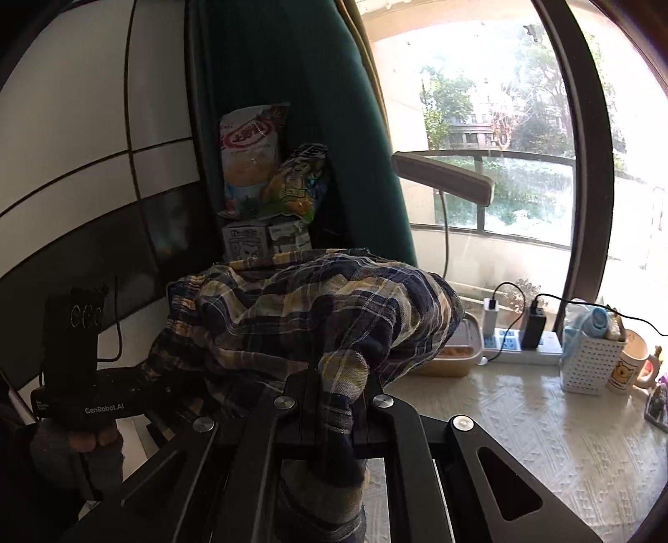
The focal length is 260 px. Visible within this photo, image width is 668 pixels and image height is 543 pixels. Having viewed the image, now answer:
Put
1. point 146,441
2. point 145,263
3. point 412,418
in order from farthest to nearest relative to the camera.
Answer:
point 145,263, point 146,441, point 412,418

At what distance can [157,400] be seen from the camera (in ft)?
0.536

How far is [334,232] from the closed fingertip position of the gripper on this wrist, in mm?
423

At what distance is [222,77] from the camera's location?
0.470 metres

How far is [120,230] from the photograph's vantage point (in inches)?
16.59

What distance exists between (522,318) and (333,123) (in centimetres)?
46.8

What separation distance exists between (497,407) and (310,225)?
1.529 feet

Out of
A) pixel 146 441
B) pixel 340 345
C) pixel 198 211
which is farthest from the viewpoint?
pixel 198 211

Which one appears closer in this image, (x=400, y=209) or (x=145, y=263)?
(x=400, y=209)

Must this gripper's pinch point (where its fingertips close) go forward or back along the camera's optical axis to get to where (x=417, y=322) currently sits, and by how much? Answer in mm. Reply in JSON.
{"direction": "back", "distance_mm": 24}

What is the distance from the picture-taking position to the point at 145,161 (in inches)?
17.21

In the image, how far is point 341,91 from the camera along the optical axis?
31.6 cm

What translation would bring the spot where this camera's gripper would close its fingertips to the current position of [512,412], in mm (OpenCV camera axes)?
(267, 152, 148)

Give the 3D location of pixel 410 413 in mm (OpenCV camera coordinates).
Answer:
(25, 40, 71)

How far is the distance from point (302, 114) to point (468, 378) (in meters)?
0.654

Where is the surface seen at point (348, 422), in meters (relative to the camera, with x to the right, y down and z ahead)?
(0.005, 0.043, 0.073)

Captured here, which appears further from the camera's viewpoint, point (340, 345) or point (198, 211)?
point (198, 211)

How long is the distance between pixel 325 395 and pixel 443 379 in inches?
14.51

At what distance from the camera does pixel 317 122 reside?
498 mm

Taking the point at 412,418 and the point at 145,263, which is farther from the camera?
the point at 145,263

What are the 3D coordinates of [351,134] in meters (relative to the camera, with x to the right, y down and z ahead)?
(0.031, -0.241, 0.359)

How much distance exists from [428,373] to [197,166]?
2.353 feet

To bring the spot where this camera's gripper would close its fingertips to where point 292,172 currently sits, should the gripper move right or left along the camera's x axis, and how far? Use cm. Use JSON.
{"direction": "left", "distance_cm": 7.9}

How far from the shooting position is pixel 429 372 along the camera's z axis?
381 mm

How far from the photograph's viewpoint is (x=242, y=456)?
5.2 centimetres

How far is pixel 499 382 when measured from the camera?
33.6cm

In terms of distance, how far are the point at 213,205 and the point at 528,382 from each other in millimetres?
790
